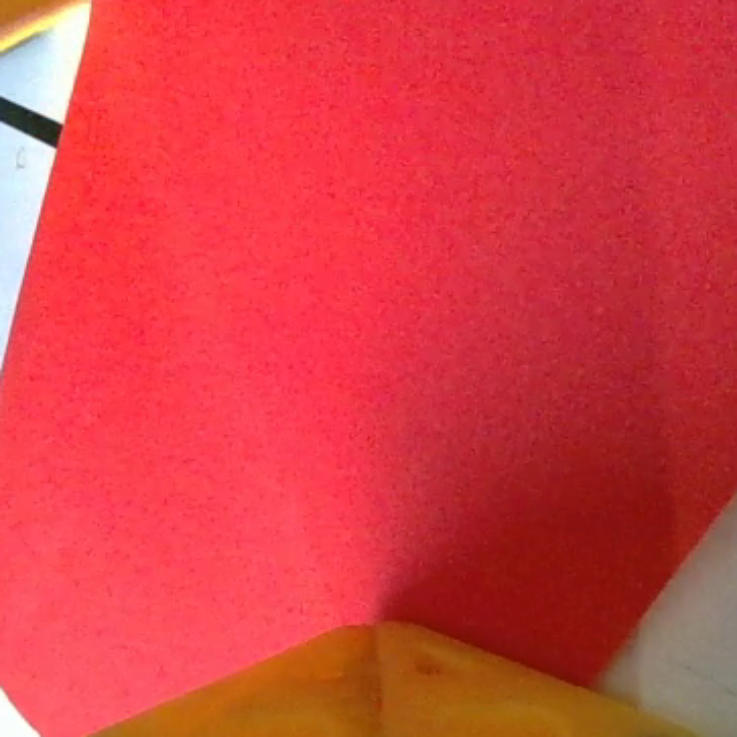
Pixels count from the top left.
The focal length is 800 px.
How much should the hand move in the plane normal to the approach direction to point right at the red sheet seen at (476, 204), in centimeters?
Right 0.8 centimetres, then up 5.4 centimetres
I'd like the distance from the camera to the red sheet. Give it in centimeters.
Approx. 7.0 centimetres
